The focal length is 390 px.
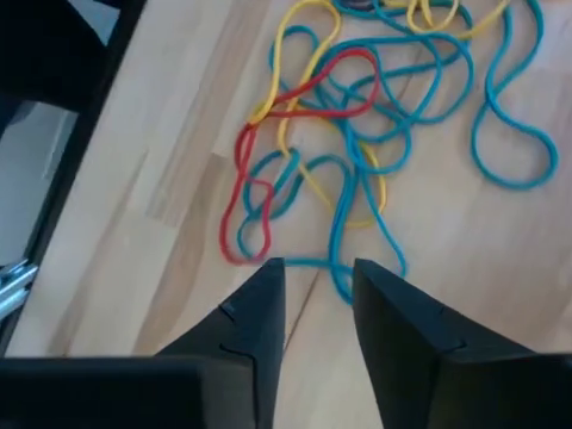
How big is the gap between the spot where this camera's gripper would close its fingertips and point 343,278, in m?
0.069

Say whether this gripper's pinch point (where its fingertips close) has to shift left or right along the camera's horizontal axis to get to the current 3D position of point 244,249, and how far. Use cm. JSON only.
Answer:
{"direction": "left", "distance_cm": 3.2}

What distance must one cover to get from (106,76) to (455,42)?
0.216 m

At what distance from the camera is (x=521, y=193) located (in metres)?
0.153

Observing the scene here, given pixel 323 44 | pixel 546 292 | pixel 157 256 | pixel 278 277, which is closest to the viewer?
pixel 278 277

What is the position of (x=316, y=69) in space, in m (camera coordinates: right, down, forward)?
(0.015, -0.073, 0.196)

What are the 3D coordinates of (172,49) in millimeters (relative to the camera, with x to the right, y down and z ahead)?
(-70, -102, 240)

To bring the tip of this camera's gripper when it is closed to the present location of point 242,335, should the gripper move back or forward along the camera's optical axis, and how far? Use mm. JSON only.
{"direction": "back", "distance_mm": 45}

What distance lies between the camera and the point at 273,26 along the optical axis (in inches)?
8.36

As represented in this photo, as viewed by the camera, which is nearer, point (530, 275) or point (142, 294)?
point (530, 275)

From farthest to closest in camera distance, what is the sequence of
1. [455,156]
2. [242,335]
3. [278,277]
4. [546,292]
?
[455,156]
[546,292]
[278,277]
[242,335]

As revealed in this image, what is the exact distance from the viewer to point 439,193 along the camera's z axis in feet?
0.542

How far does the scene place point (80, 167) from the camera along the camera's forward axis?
25.6 cm

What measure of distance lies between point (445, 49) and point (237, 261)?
13.9 centimetres

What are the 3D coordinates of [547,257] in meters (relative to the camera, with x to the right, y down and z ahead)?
(0.099, 0.017, 0.146)

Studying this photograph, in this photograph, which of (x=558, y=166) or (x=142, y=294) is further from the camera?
(x=142, y=294)

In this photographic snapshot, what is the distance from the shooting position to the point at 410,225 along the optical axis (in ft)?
0.551

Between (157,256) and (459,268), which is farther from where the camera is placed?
(157,256)

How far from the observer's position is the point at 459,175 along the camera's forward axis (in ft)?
0.534

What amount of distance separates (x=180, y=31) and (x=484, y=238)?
0.682ft

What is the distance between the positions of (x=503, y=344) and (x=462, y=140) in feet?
0.400

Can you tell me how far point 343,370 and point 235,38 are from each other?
0.605 feet

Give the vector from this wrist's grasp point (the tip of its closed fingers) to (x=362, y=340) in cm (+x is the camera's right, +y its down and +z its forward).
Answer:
(0.8, 1.3, -1.3)

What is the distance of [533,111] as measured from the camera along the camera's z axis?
155mm

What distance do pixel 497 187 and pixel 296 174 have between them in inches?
3.50

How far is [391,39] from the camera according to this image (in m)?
0.181

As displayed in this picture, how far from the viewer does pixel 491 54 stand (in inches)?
6.48
